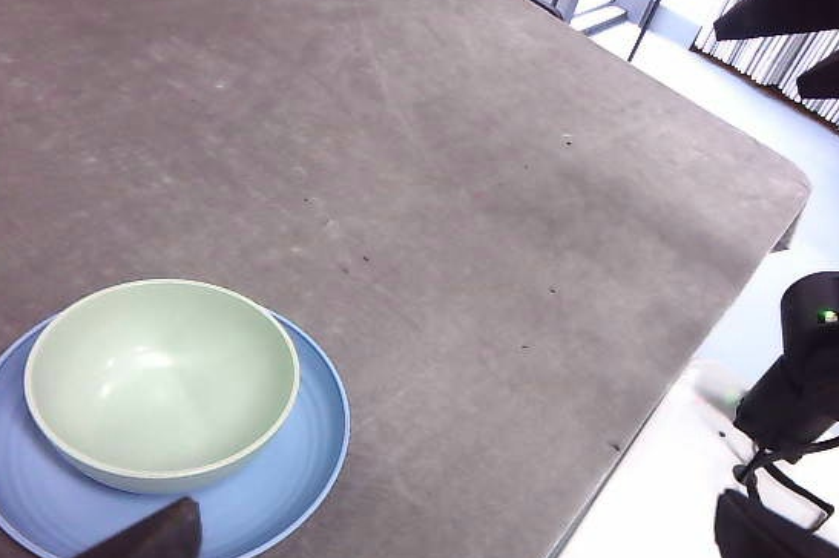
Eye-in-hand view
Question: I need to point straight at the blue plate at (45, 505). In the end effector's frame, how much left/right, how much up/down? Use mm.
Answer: To center the blue plate at (45, 505) on the tool axis, the gripper moves 221 mm left and 138 mm down.

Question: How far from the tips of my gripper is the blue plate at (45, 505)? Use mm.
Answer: The fingertips are 336 mm from the blue plate at (45, 505).

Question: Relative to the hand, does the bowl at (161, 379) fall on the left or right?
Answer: Easy: left.

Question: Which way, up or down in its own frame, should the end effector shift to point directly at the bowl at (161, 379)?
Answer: To aim directly at the bowl at (161, 379), the end effector must shift, in its own frame, down.

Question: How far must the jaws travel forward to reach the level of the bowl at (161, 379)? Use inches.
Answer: About 12.0 in, forward only.

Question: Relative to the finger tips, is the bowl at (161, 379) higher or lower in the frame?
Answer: In the frame, the bowl at (161, 379) appears higher than the finger tips.

